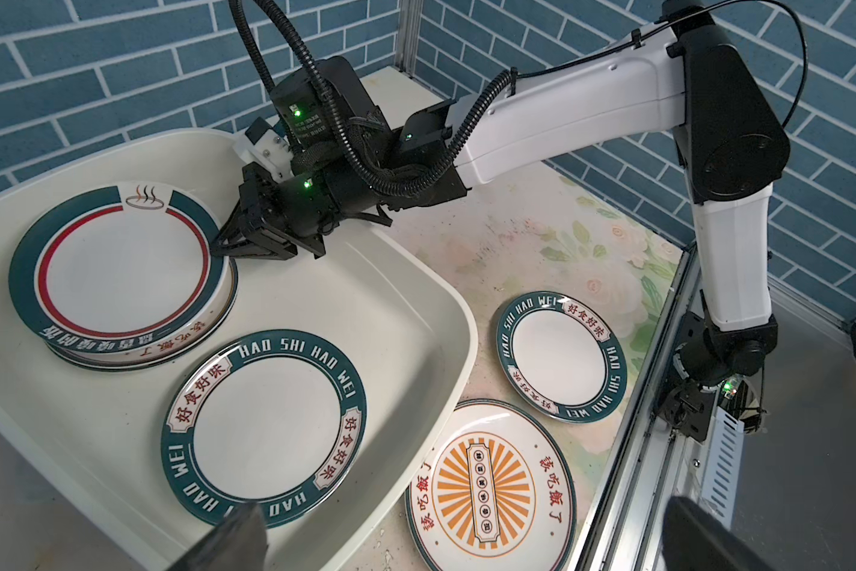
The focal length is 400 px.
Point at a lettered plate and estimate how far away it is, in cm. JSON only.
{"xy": [559, 348], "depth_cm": 55.2}
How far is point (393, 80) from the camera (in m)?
0.851
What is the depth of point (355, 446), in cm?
39.4
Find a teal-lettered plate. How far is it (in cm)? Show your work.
Pixel: (262, 433)
Edge pixels: (216, 353), (312, 508)
Apparent size = √((312 - 216)² + (508 - 353)²) = 182 px
Actual size ≈ 17.6 cm
Depth = focal length · actual size / apparent size = 400 · 17.6 / 182 = 38.7 cm
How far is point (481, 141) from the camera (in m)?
0.332
